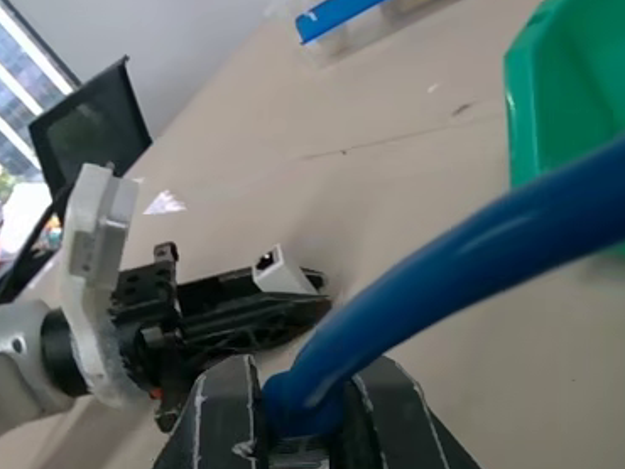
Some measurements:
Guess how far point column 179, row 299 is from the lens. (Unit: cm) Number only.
32.0
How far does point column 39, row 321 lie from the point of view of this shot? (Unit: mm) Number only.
312
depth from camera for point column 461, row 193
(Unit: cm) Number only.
31.1
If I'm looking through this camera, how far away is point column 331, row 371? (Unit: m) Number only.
0.069
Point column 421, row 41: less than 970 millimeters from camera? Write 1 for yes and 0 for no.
1
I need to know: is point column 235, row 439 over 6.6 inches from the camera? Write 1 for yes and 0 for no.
0
